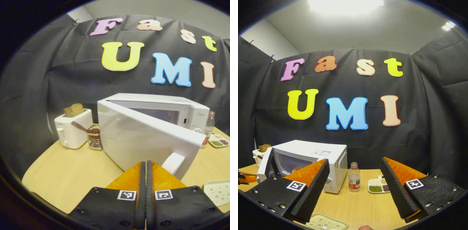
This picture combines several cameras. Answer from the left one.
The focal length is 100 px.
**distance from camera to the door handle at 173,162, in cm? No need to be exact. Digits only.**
11

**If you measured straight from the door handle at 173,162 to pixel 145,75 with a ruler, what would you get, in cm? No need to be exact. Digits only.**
78

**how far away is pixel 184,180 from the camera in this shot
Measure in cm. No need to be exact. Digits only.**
23

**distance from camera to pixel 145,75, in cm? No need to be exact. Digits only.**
74

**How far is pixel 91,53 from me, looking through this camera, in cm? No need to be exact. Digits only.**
73

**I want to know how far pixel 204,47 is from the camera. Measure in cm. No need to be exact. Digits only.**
52

